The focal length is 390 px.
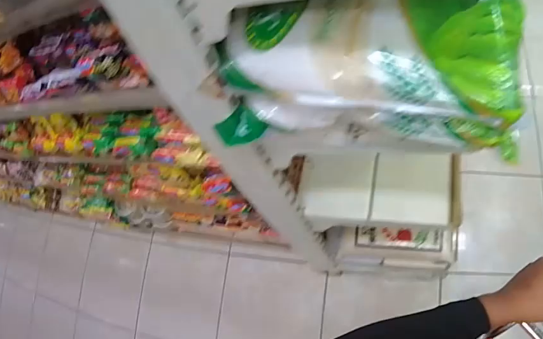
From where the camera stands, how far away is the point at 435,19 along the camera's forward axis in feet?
1.36

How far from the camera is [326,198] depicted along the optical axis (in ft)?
2.91

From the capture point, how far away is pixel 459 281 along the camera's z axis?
124.6 centimetres

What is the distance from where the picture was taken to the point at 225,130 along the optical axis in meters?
0.55

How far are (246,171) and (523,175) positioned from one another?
113.9 cm

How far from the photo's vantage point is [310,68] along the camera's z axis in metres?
0.44

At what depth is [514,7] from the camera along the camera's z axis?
0.44 meters

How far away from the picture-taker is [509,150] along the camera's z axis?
0.45m

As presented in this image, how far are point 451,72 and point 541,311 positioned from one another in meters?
0.29

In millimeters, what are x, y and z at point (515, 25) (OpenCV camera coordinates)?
(320, -207, 434)

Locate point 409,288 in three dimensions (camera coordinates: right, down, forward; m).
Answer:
(0.483, 0.438, 1.309)

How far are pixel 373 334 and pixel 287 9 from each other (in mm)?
390

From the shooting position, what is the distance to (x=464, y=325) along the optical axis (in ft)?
1.16

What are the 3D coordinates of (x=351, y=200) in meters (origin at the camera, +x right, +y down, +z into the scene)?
(0.181, 0.071, 0.870)

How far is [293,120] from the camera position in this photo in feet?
1.66
